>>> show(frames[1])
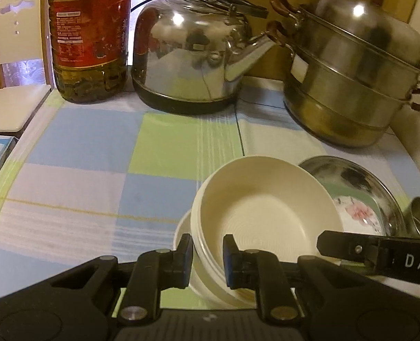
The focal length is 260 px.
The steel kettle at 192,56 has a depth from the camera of 39.9 cm.
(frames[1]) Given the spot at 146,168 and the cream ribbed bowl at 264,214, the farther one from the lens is the spot at 146,168.
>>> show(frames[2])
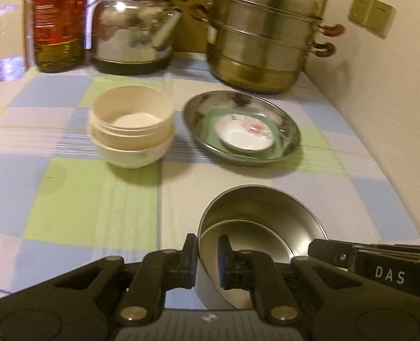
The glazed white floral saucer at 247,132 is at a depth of 46.9 cm.
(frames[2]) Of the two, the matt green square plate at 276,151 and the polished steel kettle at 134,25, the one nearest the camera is the matt green square plate.
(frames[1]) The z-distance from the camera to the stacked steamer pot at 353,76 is 36.2 cm.
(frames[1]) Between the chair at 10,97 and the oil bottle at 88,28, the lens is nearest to the oil bottle.
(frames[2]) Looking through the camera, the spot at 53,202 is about 29.9 cm away.
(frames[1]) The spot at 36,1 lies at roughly 79.5 cm from the camera.
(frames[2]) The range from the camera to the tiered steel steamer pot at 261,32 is 49.1 cm.
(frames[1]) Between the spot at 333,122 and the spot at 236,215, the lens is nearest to the spot at 236,215.
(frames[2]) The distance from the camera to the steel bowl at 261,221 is 22.4 cm.
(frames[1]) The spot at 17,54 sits 95.9 cm from the camera.
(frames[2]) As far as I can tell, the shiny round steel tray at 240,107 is 51.0 cm from the camera.
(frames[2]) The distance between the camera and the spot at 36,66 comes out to 53.4 cm.
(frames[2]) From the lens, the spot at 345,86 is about 61.7 cm away.
